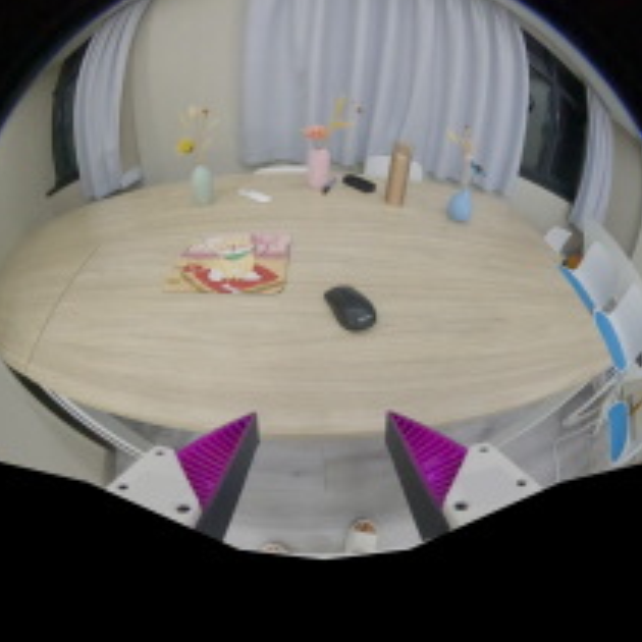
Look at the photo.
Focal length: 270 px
I want to know how far the wooden table at pixel <136, 343> is from the camera. [cm]
Answer: around 38.4 centimeters
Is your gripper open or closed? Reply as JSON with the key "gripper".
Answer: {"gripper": "open"}
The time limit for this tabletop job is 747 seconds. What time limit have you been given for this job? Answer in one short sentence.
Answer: The time limit is 747 seconds.
What's the depth of pixel <343, 539> in this frame, in cm?
Answer: around 73.3 centimeters
How far back from the lens is the black mouse at pixel <350, 307>, in cm?
Answer: around 42.9 centimeters
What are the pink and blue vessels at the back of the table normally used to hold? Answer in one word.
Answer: Flowers
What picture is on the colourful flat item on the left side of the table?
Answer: It shows a cartoon animal in cream, with pink and red around it.
